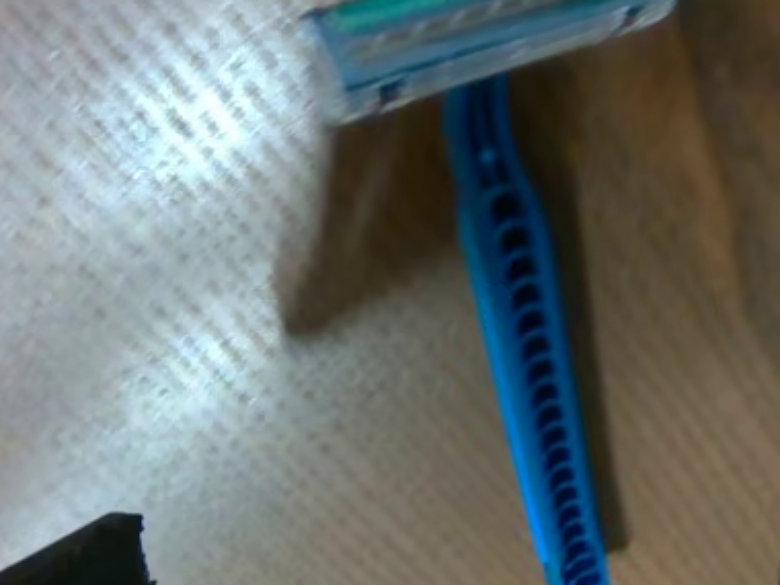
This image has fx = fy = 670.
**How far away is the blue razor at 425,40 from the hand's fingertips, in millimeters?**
About 67 mm

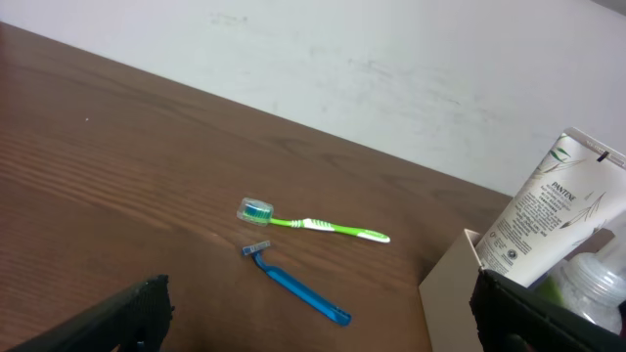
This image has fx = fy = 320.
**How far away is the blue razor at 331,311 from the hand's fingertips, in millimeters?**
About 203 mm

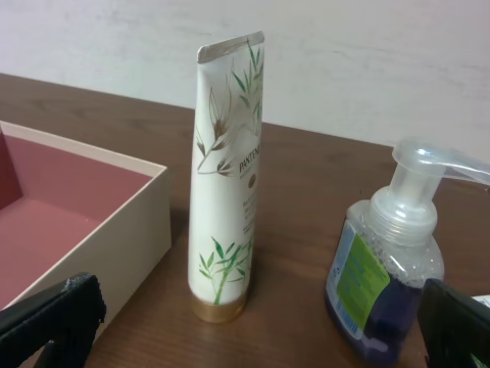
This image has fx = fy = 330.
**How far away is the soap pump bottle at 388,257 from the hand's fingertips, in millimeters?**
About 137 mm

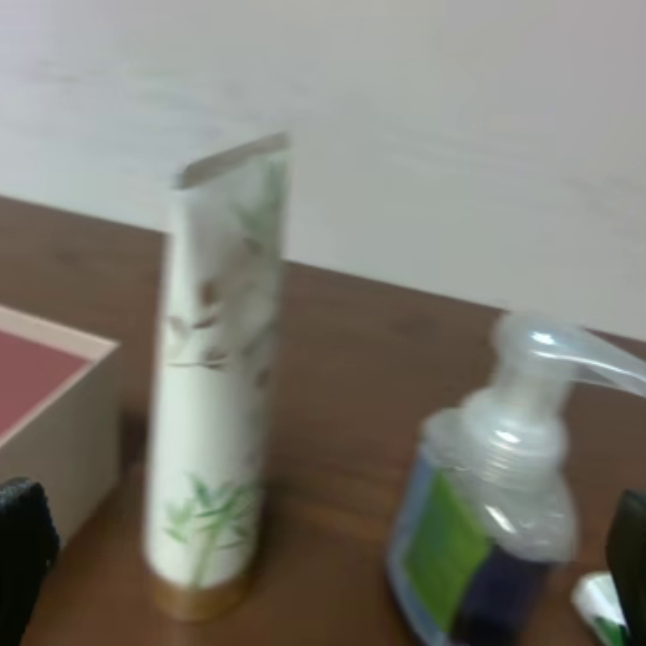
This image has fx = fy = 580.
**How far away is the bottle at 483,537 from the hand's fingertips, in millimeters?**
About 144 mm

